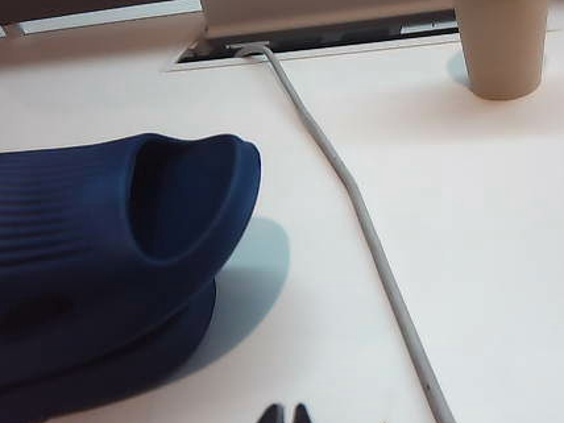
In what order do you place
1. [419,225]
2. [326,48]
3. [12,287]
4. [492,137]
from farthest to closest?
1. [326,48]
2. [492,137]
3. [419,225]
4. [12,287]

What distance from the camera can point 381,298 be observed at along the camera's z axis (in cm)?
32.1

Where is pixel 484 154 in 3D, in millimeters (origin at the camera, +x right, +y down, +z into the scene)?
(135, -38, 388)

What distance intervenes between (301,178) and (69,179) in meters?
0.171

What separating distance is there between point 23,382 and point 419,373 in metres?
0.187

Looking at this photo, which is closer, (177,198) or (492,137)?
(177,198)

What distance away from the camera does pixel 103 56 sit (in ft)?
2.378

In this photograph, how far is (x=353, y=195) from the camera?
1.283 feet

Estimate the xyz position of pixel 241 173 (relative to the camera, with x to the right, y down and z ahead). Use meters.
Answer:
(-0.020, -0.019, 0.296)

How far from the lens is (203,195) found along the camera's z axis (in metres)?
0.308

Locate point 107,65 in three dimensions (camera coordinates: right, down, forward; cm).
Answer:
(-19.7, -16.6, 69.9)

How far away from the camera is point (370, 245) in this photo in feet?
1.155

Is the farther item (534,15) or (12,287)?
(534,15)

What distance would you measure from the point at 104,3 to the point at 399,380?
65.9 centimetres

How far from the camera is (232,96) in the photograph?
1.819 ft

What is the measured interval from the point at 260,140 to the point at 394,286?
0.669ft

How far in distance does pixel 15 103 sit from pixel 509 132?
20.73 inches

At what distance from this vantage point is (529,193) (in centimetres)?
34.9

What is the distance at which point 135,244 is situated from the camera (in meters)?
0.276

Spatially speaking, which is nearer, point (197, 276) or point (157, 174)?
point (197, 276)

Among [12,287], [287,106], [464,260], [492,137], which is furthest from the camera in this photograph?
[287,106]

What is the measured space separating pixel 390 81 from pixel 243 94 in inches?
5.46

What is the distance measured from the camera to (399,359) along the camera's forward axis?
0.950ft
